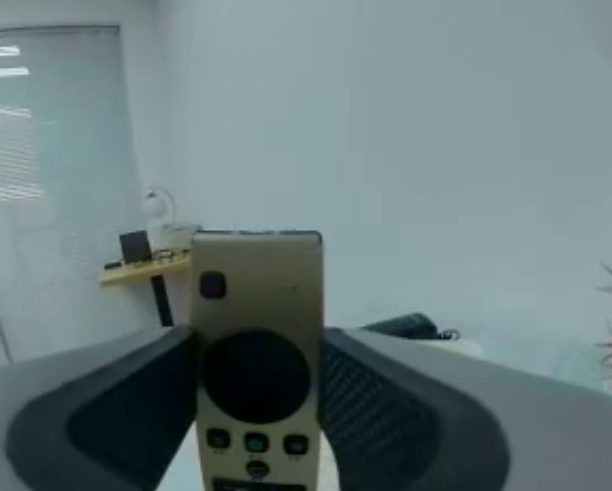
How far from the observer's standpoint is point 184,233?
177.6 centimetres

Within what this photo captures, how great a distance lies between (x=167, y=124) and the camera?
1939 millimetres

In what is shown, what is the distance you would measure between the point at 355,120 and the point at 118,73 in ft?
6.425

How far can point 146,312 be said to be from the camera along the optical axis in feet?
6.629

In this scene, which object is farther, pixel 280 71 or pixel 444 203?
pixel 280 71

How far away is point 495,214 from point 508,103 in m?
0.169

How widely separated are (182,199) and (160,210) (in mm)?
432

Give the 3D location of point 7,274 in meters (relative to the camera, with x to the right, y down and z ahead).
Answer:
(-1.792, 0.279, 1.519)

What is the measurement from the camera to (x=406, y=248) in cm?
65.0

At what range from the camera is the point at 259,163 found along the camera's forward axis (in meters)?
1.047

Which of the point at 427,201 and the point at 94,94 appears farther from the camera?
the point at 94,94

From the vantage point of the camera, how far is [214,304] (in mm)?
106

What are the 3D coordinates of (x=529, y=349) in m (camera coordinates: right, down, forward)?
(0.333, 0.166, 0.449)

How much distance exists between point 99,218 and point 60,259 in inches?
14.04

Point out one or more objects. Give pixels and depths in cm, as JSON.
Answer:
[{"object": "cream remote control", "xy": [256, 430], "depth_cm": 11.7}]

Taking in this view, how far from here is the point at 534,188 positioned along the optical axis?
0.418m

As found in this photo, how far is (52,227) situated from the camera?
1.648 meters

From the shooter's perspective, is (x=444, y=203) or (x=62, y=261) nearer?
(x=444, y=203)
